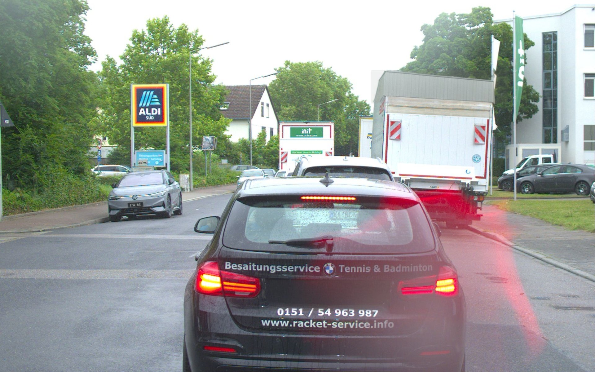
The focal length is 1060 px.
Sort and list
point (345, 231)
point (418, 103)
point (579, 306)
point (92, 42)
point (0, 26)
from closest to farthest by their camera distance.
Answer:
point (345, 231)
point (579, 306)
point (418, 103)
point (0, 26)
point (92, 42)

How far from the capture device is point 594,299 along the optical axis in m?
12.8

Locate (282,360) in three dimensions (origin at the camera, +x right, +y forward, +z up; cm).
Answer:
(-7, 588, -98)

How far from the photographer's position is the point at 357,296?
19.8 ft

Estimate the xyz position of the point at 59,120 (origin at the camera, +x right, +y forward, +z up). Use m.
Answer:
(-8.27, 37.13, 2.16)

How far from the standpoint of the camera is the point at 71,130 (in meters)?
36.6

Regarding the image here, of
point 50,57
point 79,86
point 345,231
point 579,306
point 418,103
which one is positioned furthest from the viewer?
point 79,86

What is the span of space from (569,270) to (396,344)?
1168 centimetres

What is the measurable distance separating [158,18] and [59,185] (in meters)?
40.8

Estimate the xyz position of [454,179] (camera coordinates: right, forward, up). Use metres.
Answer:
(3.71, 24.80, 0.07)

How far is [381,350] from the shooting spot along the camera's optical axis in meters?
5.89

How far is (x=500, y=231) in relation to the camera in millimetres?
25102

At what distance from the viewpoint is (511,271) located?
15.9 meters

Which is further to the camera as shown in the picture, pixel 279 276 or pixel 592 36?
pixel 592 36

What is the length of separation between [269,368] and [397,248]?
125 cm

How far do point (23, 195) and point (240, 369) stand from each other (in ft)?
87.4

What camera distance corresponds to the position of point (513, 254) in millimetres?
19408

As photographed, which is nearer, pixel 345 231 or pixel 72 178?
pixel 345 231

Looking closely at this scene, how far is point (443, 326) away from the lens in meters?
5.98

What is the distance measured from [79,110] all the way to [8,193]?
9.68 meters

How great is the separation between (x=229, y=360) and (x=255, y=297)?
1.26ft

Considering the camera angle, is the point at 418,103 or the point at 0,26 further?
the point at 0,26

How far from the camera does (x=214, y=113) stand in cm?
7257
